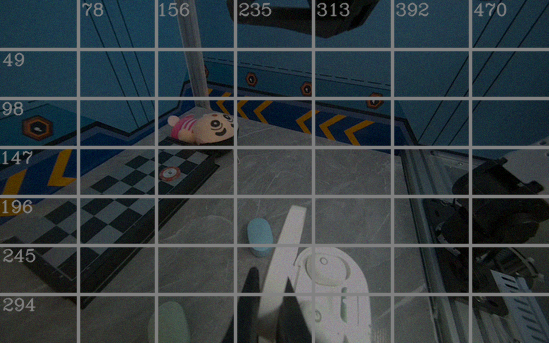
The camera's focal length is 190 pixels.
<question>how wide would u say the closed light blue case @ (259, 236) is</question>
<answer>4.2 cm</answer>
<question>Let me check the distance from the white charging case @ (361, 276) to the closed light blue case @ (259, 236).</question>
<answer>22.6 cm</answer>
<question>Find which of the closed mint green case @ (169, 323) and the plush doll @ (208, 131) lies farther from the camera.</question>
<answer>the plush doll</answer>
